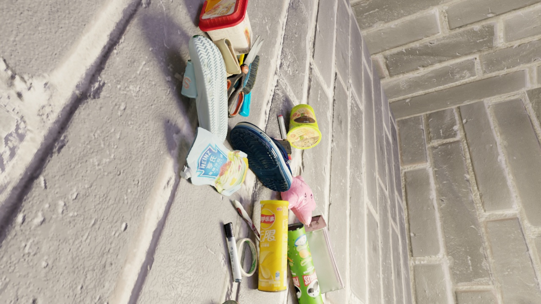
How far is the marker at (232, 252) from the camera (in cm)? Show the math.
Edge pixels: (227, 223), (238, 282)
Actual span across the view: about 13.2 cm
Span in the image = sqrt((238 - 227)^2 + (282 - 223)^2) = 60 px
Focal length: about 390 px
Depth = focal length * actual span / span in the image = 390 * 13.2 / 60 = 85.8 cm
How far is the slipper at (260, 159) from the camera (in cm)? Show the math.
Edge pixels: (237, 123), (290, 187)
Actual span across the view: about 21.4 cm
Span in the image = sqrt((290 - 237)^2 + (187 - 123)^2) = 83 px
Depth = focal length * actual span / span in the image = 390 * 21.4 / 83 = 100.6 cm
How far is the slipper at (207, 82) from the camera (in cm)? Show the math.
Edge pixels: (204, 36), (204, 129)
Actual span across the view: about 19.9 cm
Span in the image = 129 - 36 = 93 px
Depth = focal length * actual span / span in the image = 390 * 19.9 / 93 = 83.5 cm
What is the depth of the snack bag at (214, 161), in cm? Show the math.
Edge pixels: (188, 152), (246, 174)
Actual span across the view: about 13.2 cm
Span in the image = sqrt((246 - 188)^2 + (174 - 152)^2) = 62 px
Depth = focal length * actual span / span in the image = 390 * 13.2 / 62 = 83.0 cm
